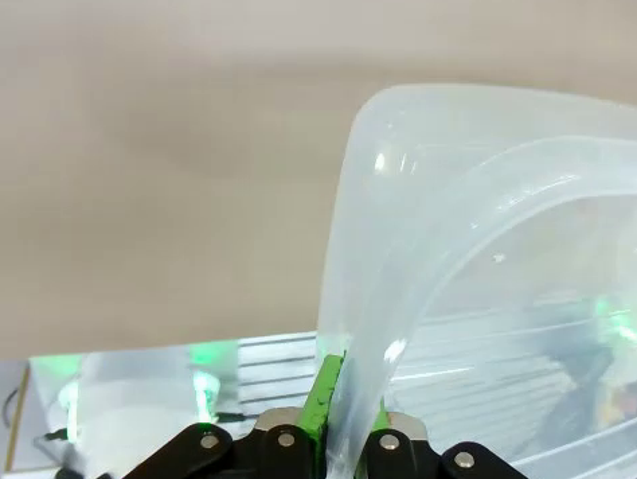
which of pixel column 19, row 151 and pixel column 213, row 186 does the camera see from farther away Pixel column 213, row 186
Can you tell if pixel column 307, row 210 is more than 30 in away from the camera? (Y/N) N
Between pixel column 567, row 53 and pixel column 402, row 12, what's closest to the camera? Pixel column 402, row 12
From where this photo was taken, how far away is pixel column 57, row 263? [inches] Approximately 11.9 in
